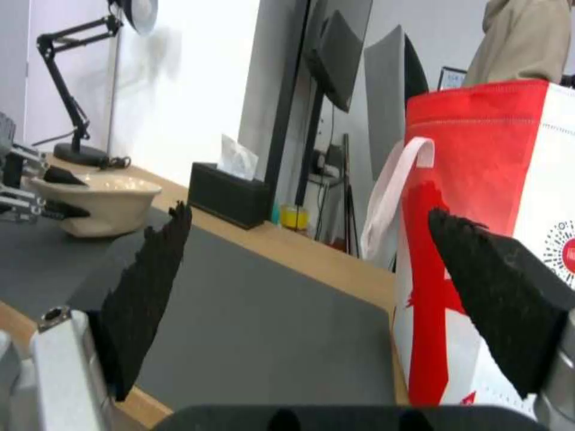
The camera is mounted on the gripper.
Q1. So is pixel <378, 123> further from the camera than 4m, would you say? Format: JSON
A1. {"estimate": false}

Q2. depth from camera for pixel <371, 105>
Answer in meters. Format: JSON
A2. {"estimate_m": 1.95}

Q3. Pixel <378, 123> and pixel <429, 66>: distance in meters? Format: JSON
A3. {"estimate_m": 1.29}

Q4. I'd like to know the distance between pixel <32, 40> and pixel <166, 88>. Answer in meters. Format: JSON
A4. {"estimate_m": 0.66}

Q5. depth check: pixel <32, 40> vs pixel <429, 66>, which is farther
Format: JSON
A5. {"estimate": "pixel <429, 66>"}

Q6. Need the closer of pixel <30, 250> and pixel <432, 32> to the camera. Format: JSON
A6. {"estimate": "pixel <30, 250>"}

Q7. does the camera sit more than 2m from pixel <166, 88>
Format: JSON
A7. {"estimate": false}

